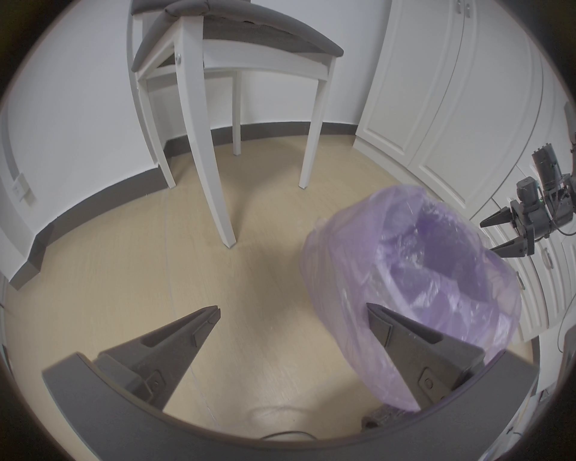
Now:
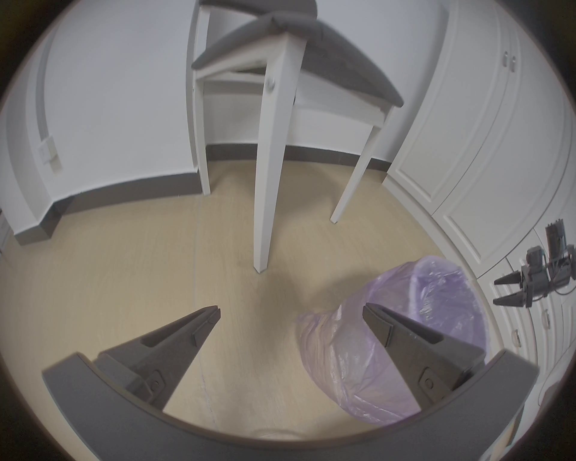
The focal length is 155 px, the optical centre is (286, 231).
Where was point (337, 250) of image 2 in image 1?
[309, 212]
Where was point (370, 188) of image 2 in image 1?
[342, 152]
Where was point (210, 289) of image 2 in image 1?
[184, 273]
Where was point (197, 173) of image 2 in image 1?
[158, 168]
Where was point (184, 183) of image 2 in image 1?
[148, 180]
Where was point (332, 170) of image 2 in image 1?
[298, 141]
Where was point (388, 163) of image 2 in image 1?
[355, 125]
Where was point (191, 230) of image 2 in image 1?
[161, 222]
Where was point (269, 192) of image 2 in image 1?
[205, 154]
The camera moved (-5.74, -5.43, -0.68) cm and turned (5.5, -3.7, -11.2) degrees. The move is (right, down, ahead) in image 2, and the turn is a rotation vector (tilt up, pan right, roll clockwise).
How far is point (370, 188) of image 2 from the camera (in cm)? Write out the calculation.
Match in image 1: (342, 152)
Lens distortion: too large to triangulate
Depth by eye ≈ 84.1 cm
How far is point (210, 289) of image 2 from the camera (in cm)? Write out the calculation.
Match in image 1: (184, 273)
Lens distortion: too large to triangulate
Depth by eye ≈ 33.2 cm
